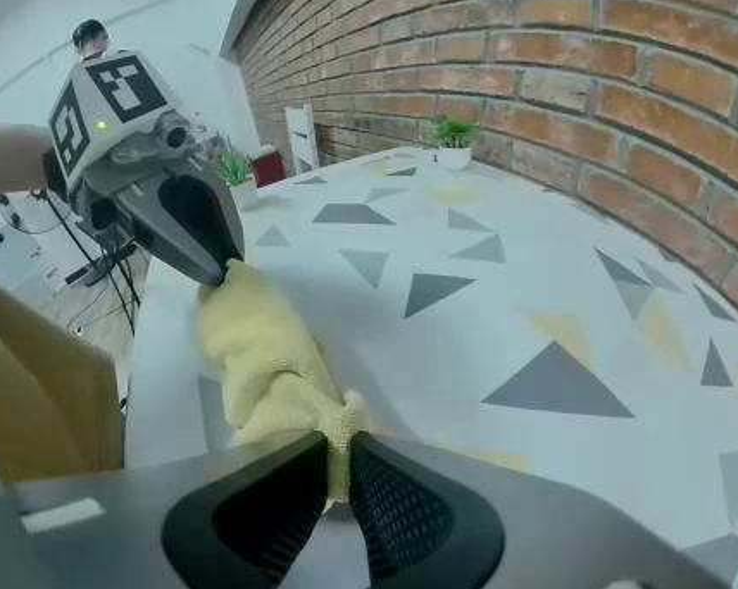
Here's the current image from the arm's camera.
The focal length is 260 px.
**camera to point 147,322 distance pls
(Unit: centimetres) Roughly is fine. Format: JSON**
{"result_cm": 23}

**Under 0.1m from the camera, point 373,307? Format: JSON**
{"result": false}

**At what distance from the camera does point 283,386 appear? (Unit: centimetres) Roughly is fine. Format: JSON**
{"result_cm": 12}

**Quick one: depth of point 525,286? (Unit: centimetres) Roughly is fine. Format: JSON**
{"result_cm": 22}

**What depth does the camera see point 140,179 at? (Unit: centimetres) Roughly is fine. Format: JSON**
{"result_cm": 14}

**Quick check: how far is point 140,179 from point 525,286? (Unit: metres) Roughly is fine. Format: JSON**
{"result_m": 0.33}

